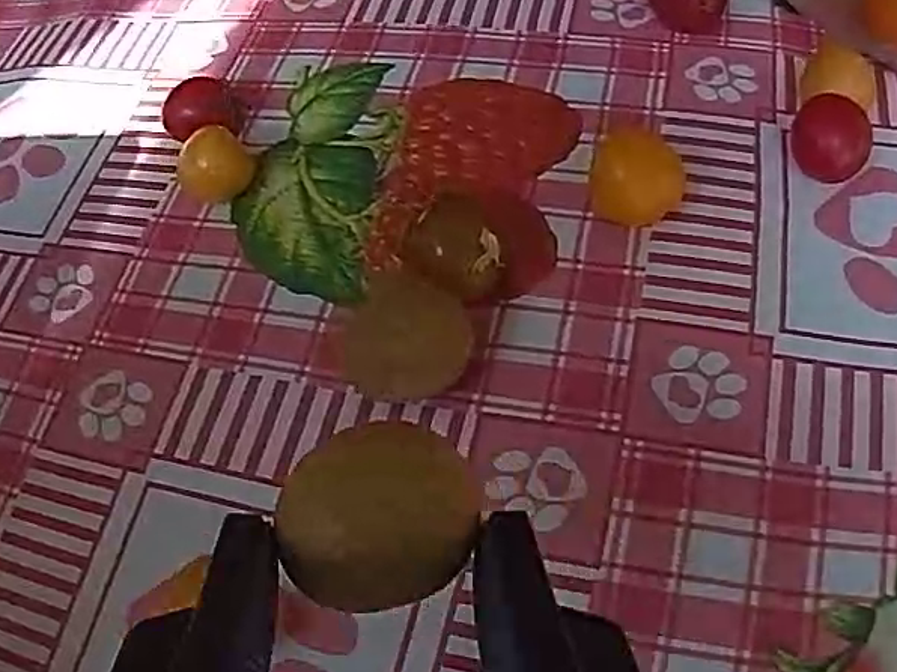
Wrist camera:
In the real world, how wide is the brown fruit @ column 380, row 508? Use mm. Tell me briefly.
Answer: Around 25 mm across.
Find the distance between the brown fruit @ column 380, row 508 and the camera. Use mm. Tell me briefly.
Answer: Roughly 109 mm.
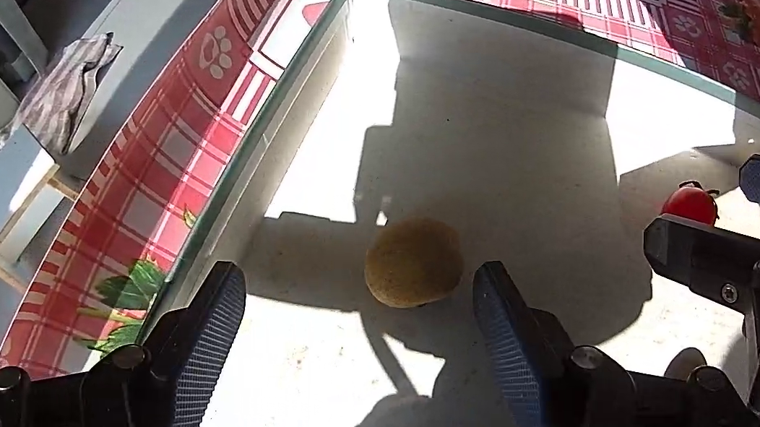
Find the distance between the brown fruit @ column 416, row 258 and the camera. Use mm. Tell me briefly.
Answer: Roughly 116 mm.
